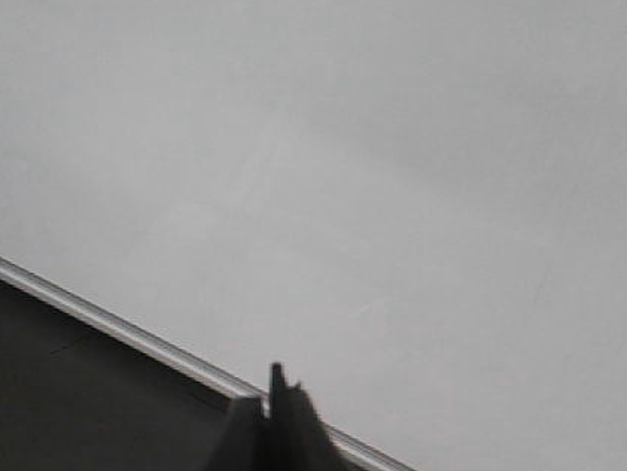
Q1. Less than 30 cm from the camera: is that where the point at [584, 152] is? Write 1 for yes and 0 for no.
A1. 0

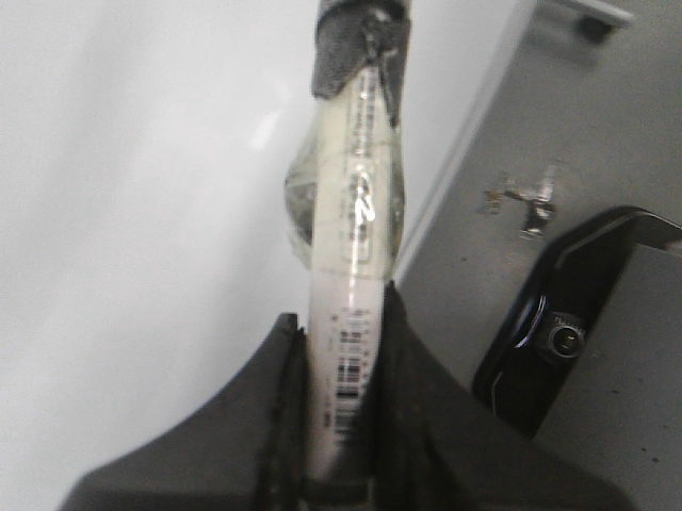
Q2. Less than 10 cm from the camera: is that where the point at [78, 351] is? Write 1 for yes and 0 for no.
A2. 0

